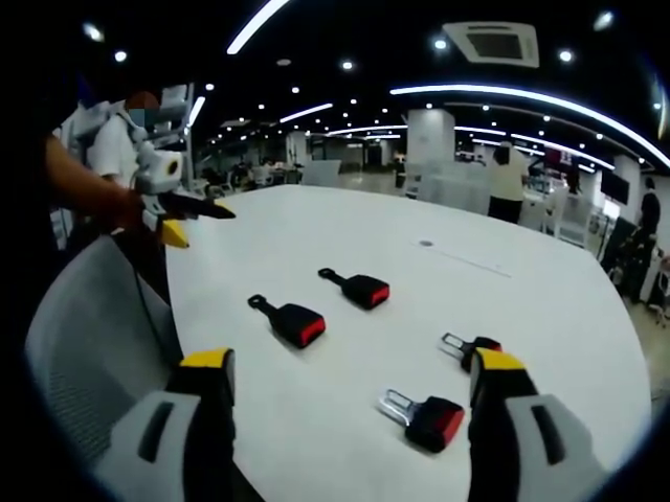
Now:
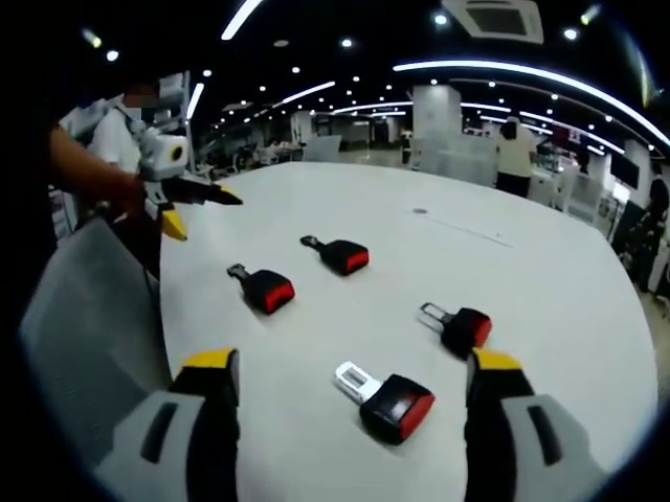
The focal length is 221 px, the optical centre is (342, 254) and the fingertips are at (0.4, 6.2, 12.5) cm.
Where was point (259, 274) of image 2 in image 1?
[286, 308]
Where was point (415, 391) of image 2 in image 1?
[450, 408]
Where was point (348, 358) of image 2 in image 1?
[386, 386]
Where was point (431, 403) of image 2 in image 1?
[463, 416]
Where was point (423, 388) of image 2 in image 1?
[456, 405]
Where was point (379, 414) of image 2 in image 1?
[424, 430]
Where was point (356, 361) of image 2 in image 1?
[395, 388]
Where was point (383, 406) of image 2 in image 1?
[426, 423]
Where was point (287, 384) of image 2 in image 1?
[332, 412]
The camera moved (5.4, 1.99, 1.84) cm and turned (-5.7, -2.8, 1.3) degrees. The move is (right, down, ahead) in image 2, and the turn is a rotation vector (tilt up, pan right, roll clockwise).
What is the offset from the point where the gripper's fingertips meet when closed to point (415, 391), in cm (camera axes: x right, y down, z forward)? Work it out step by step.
In image 1: (450, 408)
Lens distortion: too large to triangulate
Depth by eye ≈ 13.6 cm
Right of the camera ≈ 5.4 cm
Down from the camera ≈ 10.3 cm
Offset = (right, down, depth) − fingertips = (5.4, 10.3, 13.6) − (0.4, 6.2, 12.5) = (5.0, 4.1, 1.1) cm
If I closed now, would that point be between the fingertips? no
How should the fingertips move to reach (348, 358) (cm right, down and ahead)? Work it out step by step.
In image 1: (386, 386)
Lens distortion: too large to triangulate
Depth by eye ≈ 20.4 cm
Right of the camera ≈ 0.5 cm
Down from the camera ≈ 10.4 cm
Offset = (right, down, depth) − fingertips = (0.5, 10.4, 20.4) − (0.4, 6.2, 12.5) = (0.1, 4.2, 7.9) cm
If I closed now, would that point be between the fingertips? no
